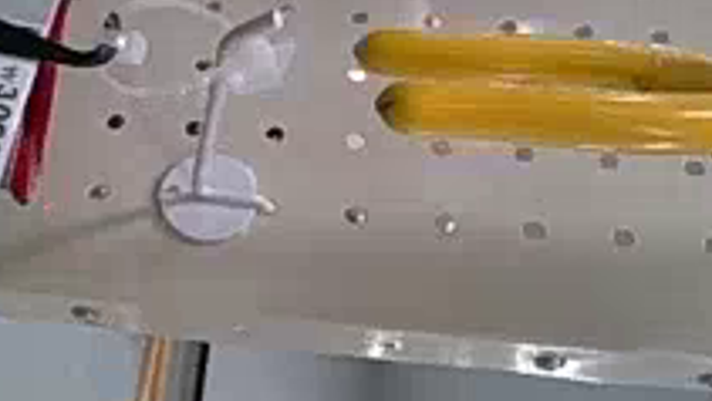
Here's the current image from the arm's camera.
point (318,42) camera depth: 0.279 m.
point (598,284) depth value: 0.249 m.
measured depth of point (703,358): 0.244 m.
